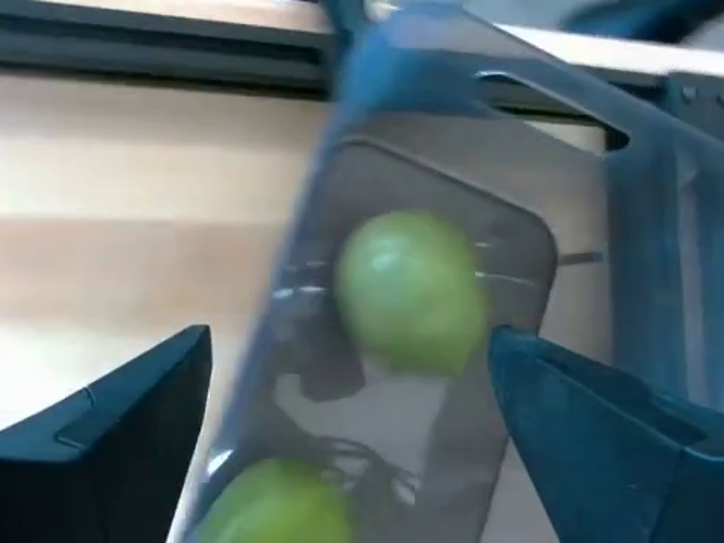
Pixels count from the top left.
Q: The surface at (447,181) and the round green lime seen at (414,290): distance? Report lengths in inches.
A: 2.9 inches.
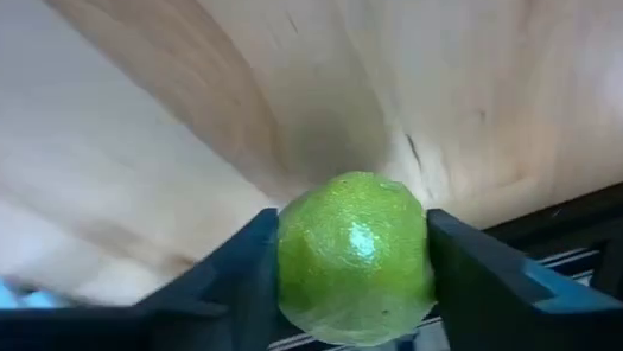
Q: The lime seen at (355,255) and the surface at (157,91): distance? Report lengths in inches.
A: 2.3 inches.
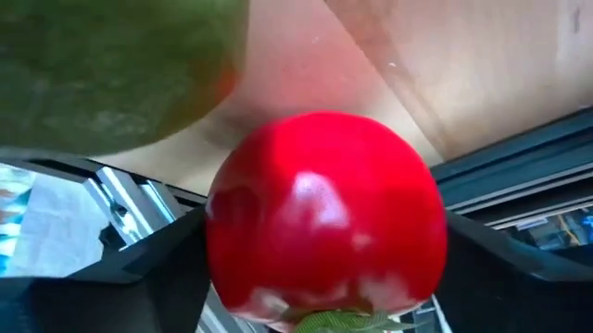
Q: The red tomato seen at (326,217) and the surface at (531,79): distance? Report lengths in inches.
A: 3.4 inches.
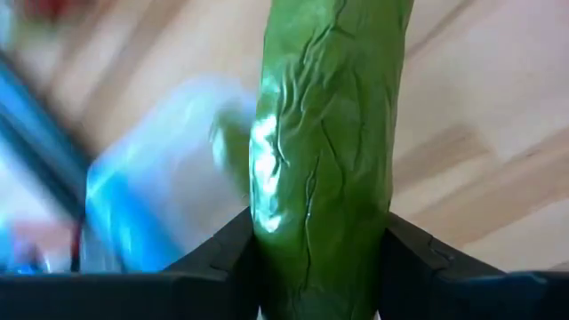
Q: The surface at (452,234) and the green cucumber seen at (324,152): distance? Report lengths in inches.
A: 8.3 inches.
